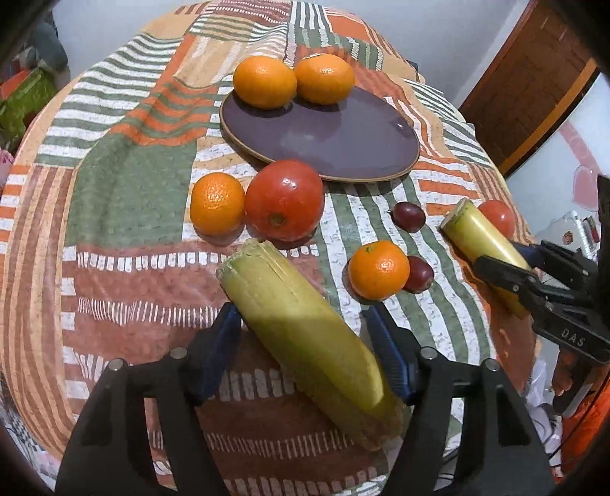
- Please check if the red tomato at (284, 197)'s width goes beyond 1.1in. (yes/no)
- yes
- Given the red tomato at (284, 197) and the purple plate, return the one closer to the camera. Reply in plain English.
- The red tomato is in front.
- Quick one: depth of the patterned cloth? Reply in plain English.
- The patterned cloth sits about 4.2in away.
